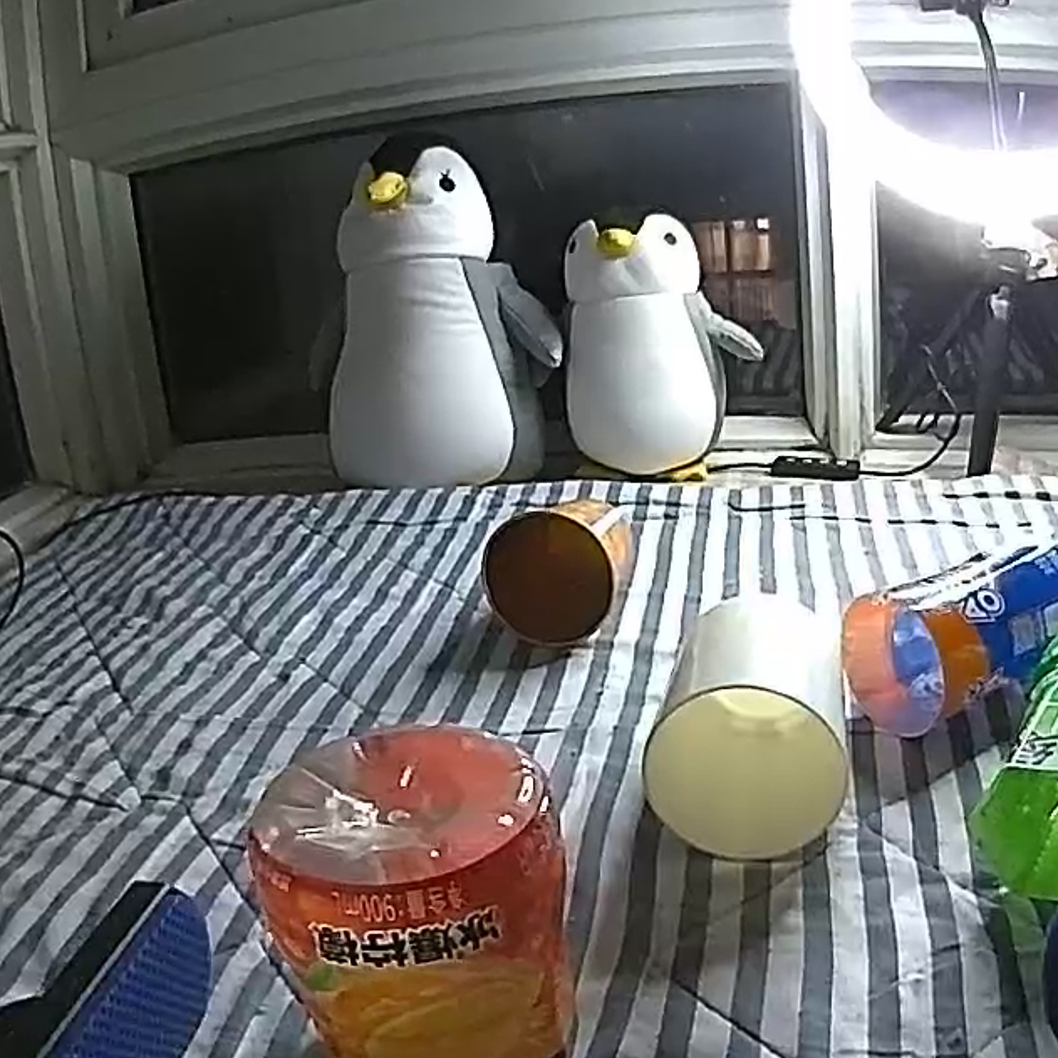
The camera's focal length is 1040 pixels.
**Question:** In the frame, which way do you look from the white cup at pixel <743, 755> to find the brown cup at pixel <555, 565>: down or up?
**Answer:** Up.

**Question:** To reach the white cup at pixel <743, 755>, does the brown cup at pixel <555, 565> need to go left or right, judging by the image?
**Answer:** Right.

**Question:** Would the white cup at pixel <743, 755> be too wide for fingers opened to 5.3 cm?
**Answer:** Yes.

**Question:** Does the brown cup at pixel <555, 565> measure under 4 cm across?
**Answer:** No.

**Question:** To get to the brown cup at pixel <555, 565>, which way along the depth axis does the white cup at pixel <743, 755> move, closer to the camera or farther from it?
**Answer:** Farther.

